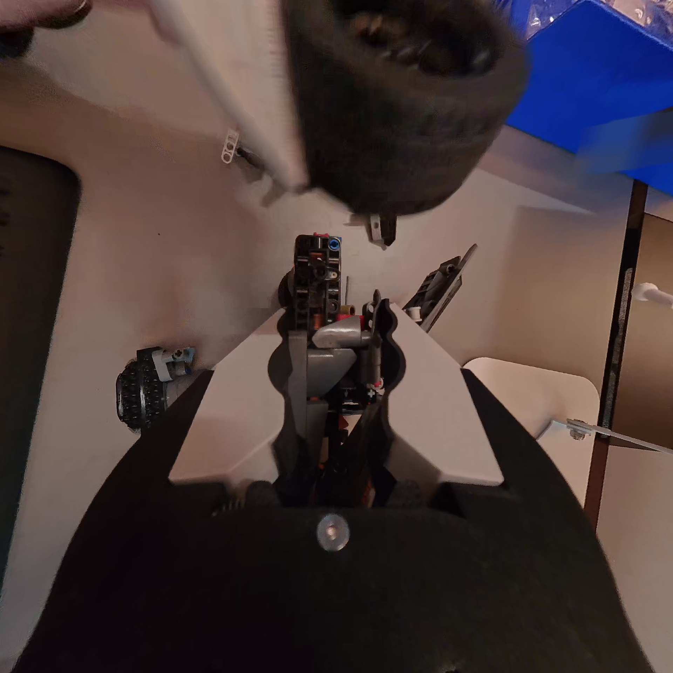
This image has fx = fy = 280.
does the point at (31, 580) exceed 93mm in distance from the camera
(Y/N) Y
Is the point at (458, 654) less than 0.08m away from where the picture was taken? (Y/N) Y
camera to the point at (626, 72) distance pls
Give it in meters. 0.201m
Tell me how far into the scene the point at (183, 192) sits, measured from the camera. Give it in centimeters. 22.1cm
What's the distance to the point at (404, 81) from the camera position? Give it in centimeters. 3.8cm
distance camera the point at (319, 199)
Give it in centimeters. 24.2cm
